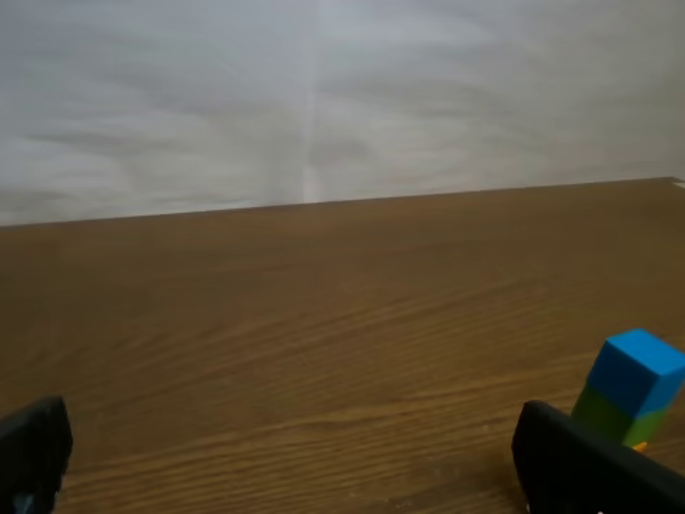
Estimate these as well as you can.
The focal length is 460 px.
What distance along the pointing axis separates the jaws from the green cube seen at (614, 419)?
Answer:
11.3 cm.
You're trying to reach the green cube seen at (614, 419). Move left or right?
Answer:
Right.
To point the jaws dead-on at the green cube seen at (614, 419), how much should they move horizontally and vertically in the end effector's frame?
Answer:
16.1 cm right, then 10.4 cm down.
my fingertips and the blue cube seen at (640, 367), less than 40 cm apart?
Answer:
Yep.
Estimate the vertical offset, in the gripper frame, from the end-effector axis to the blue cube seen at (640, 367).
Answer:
6.9 cm down.
